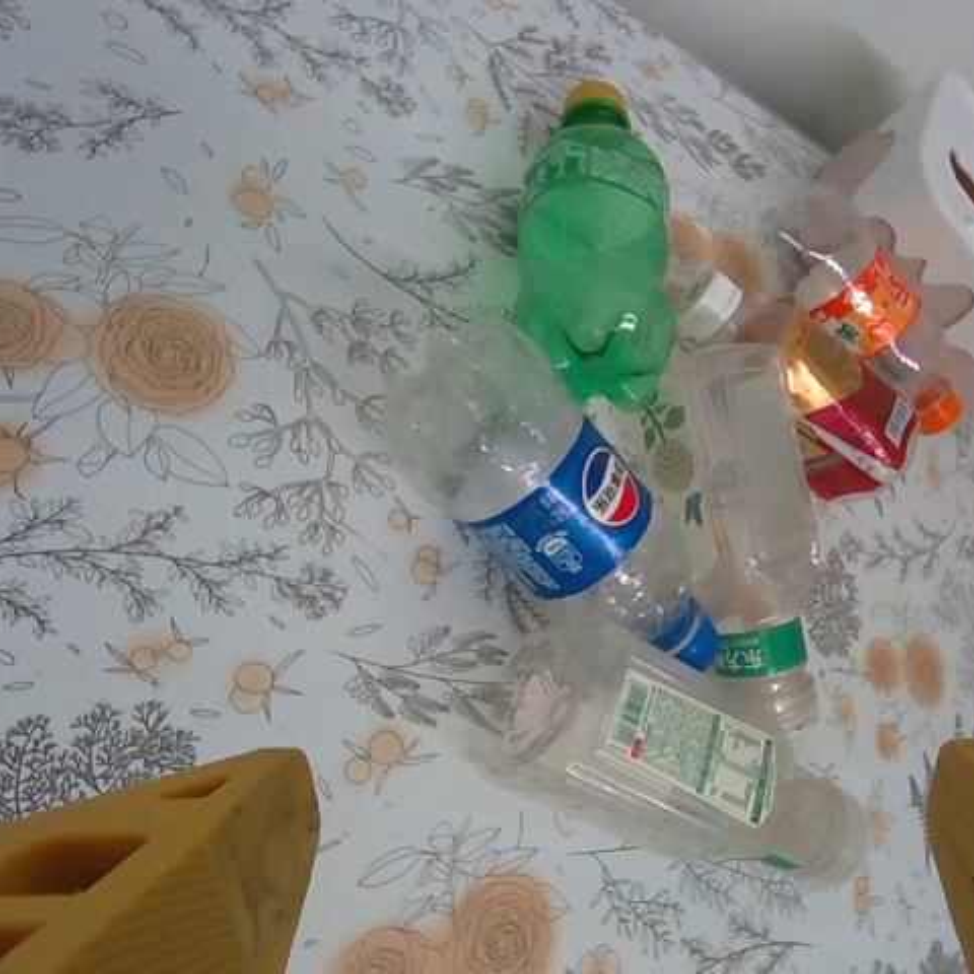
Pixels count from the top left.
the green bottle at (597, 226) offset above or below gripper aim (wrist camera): up 3.3 cm
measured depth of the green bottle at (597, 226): 29.3 cm
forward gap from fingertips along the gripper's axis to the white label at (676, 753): 12.6 cm
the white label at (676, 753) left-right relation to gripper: right
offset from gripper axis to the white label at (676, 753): right 1.9 cm, then down 11.6 cm
